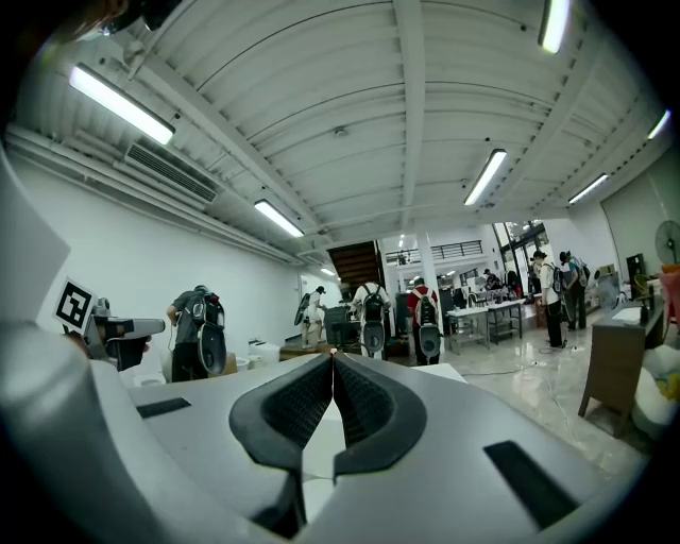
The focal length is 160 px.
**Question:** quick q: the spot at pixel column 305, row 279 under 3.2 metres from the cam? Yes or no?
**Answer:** no

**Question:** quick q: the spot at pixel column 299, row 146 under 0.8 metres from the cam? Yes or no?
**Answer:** no

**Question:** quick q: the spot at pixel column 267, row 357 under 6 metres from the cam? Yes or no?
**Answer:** yes

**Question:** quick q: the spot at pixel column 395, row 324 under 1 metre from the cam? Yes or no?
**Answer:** no

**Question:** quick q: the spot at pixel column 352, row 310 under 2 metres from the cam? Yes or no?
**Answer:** no

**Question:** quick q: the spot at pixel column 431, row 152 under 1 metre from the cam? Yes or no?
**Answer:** no

